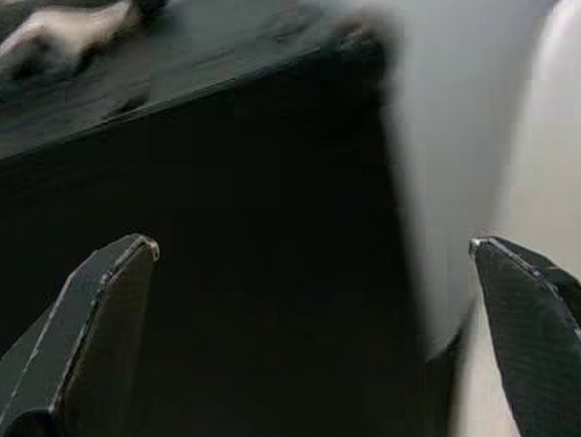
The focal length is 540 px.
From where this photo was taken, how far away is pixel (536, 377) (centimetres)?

Somewhere near 8.5cm.

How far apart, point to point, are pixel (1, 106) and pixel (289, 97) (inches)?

Close to 6.1in.

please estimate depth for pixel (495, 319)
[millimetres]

Its depth is about 103mm.

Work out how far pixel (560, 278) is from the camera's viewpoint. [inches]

Looks like 3.4in.

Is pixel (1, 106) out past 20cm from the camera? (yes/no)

yes

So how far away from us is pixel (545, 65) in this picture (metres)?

Approximately 0.432m.

